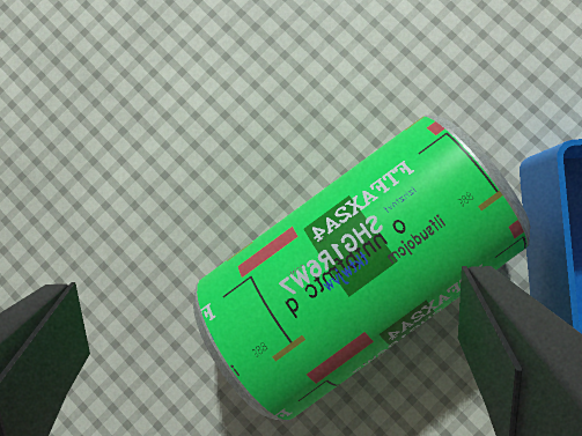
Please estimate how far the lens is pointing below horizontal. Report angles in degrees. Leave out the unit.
82
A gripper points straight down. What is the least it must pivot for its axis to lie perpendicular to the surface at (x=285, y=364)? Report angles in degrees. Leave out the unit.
20
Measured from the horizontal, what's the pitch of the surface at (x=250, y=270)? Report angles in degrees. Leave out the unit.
44
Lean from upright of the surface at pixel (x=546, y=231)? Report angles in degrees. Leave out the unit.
0
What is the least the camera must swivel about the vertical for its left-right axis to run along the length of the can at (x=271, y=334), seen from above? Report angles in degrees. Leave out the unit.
36
